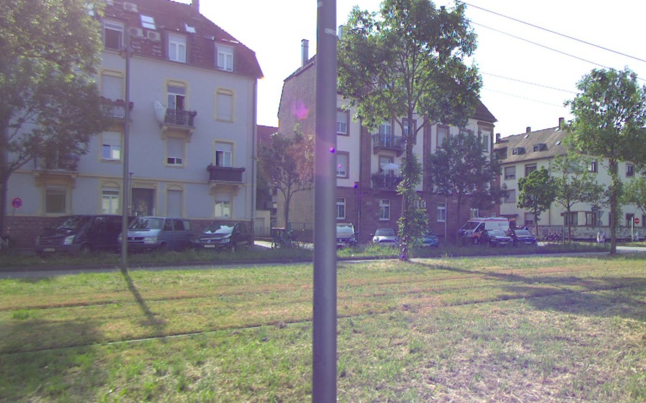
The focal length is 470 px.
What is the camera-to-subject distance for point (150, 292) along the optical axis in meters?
9.08

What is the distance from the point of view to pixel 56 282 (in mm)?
10563

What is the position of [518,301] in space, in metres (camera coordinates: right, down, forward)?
(3.27, 1.60, 7.53)

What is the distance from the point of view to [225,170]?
1345 inches

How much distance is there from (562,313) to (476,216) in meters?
36.9

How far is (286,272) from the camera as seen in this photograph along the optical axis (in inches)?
501

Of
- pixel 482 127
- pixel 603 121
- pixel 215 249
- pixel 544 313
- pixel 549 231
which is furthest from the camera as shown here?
pixel 549 231

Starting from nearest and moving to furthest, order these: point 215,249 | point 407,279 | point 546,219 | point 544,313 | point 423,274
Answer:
1. point 544,313
2. point 407,279
3. point 423,274
4. point 215,249
5. point 546,219

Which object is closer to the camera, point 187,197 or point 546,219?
point 187,197

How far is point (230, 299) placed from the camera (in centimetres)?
818

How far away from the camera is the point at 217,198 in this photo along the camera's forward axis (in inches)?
1399

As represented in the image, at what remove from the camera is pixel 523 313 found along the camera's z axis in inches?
257

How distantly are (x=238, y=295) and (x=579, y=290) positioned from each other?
647cm

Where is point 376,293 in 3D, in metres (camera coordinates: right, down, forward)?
(1.01, 1.66, 8.78)

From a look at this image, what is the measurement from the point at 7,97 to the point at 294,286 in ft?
70.2

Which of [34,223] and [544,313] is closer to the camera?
[544,313]

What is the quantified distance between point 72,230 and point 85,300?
1471 centimetres

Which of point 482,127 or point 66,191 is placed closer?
point 66,191

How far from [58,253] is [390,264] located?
45.7 feet

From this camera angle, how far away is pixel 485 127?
1832 inches

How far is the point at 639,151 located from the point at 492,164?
11.3 metres

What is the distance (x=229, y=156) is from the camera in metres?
35.6

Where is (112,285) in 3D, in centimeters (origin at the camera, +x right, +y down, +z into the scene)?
(-431, 169, 1036)
